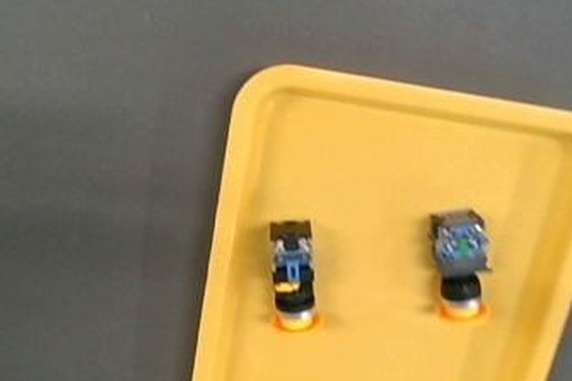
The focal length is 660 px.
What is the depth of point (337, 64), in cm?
45.5
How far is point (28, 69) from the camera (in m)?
0.454
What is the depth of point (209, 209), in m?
0.486
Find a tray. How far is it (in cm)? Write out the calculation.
Pixel: (400, 144)
Endpoints: (208, 266), (566, 321)
Size in pixels = √((566 - 208)² + (321 - 266)²) = 362 px
Actual size ≈ 26.7 cm
Depth = focal length × actual size / size in pixels = 660 × 26.7 / 362 = 48.7 cm
